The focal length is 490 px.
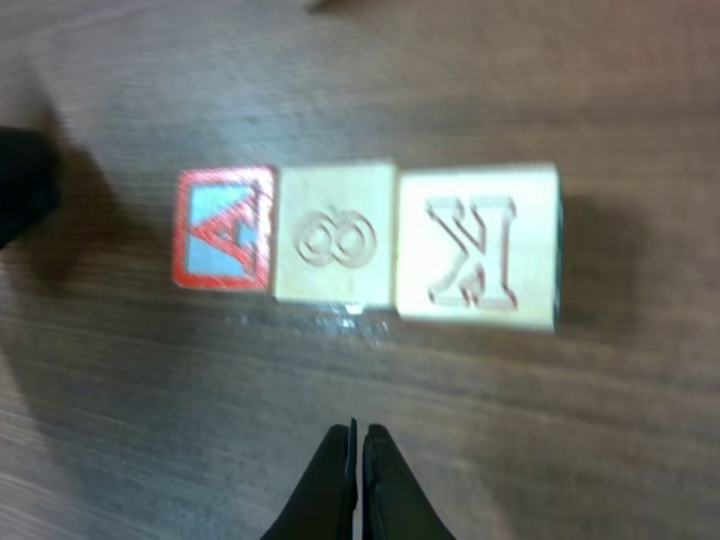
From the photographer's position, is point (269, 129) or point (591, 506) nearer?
point (591, 506)

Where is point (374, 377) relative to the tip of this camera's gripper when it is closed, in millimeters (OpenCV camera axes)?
(4, -6, 37)

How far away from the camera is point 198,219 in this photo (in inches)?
4.75

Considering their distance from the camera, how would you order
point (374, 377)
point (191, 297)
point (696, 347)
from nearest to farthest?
point (696, 347)
point (374, 377)
point (191, 297)

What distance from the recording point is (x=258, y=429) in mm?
148

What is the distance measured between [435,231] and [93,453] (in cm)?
15.9

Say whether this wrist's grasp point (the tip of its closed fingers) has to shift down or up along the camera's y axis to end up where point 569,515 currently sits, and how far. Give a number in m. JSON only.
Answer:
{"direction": "down", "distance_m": 0.022}

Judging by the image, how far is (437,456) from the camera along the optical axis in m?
0.124

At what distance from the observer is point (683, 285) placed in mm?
103

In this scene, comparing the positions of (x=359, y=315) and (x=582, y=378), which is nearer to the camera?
(x=582, y=378)

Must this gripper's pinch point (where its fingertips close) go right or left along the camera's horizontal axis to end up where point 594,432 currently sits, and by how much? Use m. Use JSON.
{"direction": "right", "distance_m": 0.054}

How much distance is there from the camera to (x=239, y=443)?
0.150m

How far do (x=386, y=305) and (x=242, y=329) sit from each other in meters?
0.067

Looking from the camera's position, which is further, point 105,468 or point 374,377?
point 105,468

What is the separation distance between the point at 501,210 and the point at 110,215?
14.7cm

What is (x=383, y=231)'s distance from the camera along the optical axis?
0.327 ft

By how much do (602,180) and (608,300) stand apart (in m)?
0.027

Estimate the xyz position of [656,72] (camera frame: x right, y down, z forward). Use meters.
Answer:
(0.065, -0.043, 0.106)

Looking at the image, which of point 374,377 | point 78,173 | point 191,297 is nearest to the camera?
point 374,377

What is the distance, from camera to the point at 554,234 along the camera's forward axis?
0.284 ft

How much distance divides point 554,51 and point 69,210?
6.94 inches

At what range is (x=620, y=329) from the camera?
0.353 feet

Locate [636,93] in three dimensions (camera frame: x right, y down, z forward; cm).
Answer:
(6.1, -3.9, 10.7)

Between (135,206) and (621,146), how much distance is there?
152mm

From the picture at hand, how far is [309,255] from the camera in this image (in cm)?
10.7

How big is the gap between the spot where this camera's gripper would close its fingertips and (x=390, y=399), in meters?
0.036

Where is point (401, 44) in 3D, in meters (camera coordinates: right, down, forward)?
(0.011, -0.061, 0.131)
